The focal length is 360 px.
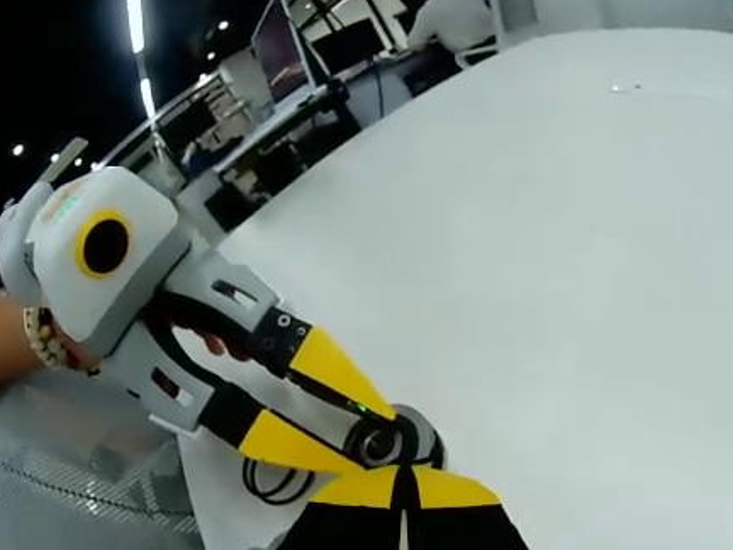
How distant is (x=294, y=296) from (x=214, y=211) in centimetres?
327.6

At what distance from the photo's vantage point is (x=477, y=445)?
13.4 centimetres

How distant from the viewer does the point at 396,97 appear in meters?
1.802

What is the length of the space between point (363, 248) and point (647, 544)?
277mm

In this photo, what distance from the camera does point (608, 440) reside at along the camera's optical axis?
0.343 ft

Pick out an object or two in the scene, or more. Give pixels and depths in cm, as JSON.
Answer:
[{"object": "seated person", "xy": [452, 17], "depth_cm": 146.6}]

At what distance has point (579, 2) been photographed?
1107 mm

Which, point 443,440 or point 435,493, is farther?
point 443,440

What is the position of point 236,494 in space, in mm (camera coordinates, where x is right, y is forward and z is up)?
(-80, 174, -128)

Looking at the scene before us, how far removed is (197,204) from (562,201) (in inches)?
134.85

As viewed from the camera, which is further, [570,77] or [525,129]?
[570,77]

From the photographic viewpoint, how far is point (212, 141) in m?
3.453

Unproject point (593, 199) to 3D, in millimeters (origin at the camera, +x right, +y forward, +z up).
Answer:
(152, 205, 53)

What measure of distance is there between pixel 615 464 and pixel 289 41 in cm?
76.6

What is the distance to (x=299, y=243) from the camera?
0.378 m

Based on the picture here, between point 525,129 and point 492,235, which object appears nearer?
point 492,235

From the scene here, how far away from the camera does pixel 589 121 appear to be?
11.15 inches

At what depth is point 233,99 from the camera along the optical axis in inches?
172.35
